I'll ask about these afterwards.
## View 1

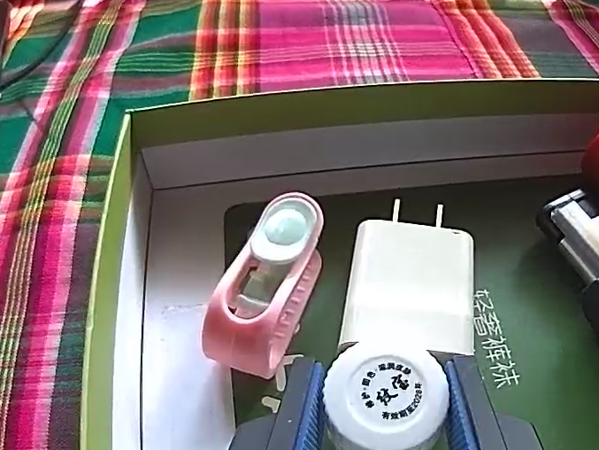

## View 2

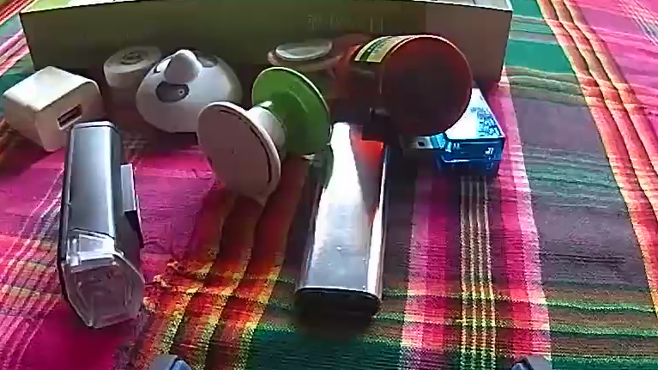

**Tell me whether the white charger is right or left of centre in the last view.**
left

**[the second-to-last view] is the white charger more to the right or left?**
right

